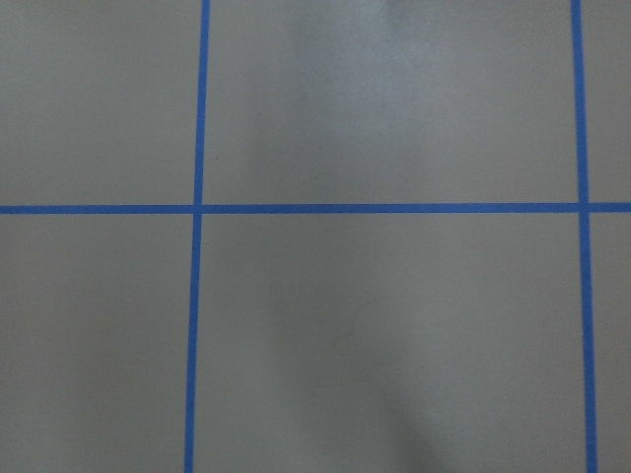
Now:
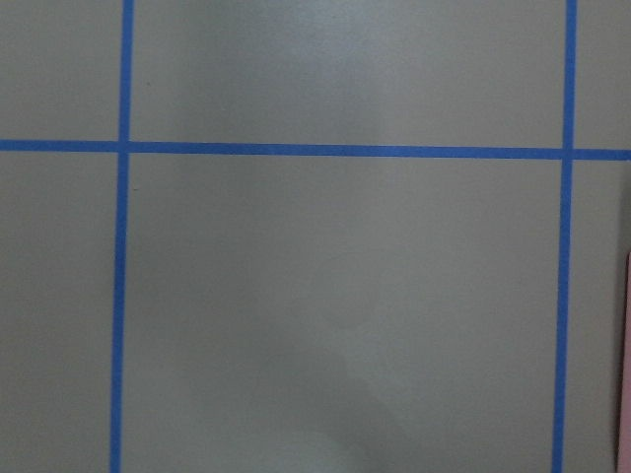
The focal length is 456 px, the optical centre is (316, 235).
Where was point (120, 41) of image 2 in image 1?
[198, 126]
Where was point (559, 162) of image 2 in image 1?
[576, 214]
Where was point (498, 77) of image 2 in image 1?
[515, 141]
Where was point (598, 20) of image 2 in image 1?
[607, 87]
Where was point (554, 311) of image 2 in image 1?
[579, 352]
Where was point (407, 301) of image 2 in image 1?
[438, 340]
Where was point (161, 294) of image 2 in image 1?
[226, 330]
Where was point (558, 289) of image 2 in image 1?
[582, 331]
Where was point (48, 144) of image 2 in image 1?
[142, 208]
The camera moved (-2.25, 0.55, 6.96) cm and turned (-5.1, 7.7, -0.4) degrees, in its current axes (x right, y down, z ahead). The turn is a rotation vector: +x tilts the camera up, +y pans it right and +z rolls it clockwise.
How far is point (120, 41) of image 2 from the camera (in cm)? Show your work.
Match in image 1: (198, 126)
Lens distortion: small
Corrected for the turn = (198, 126) rotated by (5.1, -7.7, 0.4) degrees = (127, 75)
Shift in y = 75 - 41 = 34 px
Pixels from centre = 75 - 235 = -160 px
Depth = (focal length × move down - pixels from centre × move ahead) / shift = (456 × 0.55 - (-160) × 6.96) / 34 = (250.8 - (-1113.6)) / 34 = 1364.4 / 34 = 40.1 cm
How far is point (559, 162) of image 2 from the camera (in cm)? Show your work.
Match in image 1: (576, 214)
Lens distortion: small
Corrected for the turn = (576, 214) rotated by (5.1, -7.7, 0.4) degrees = (502, 177)
Shift in x = 502 - 559 = -57 px
Pixels from centre = 502 - 316 = 186 px
Depth = (focal length × move right - pixels from centre × move ahead) / shift = (456 × (-2.25) - 186 × 6.96) / (-57) = (-1026 - 1294.56) / (-57) = -2320.56 / (-57) = 40.7 cm
